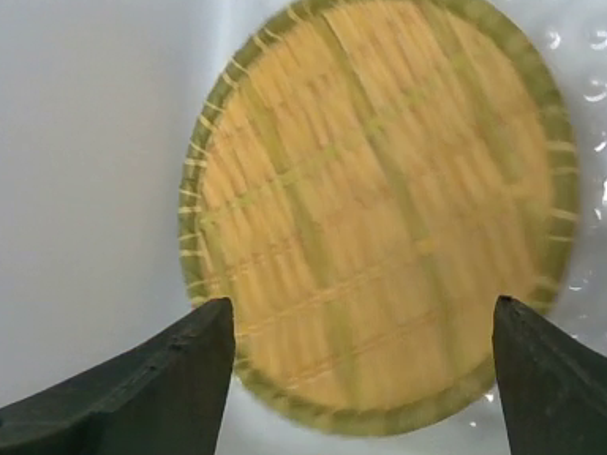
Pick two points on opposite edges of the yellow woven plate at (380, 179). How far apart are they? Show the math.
Real span ≈ 18.6 cm
Edge pixels: (244, 383), (509, 21)
Apparent span = √((509 - 244)² + (383 - 21)²) = 449 px
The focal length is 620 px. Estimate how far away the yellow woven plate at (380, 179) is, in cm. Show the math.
Depth = focal length · real span / apparent span = 620 · 18.6 / 449 = 25.7 cm
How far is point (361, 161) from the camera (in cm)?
25.6
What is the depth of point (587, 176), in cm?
23.1
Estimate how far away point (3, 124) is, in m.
0.219
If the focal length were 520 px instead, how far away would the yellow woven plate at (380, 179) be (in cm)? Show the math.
Depth = focal length · real span / apparent span = 520 · 18.6 / 449 = 21.5 cm
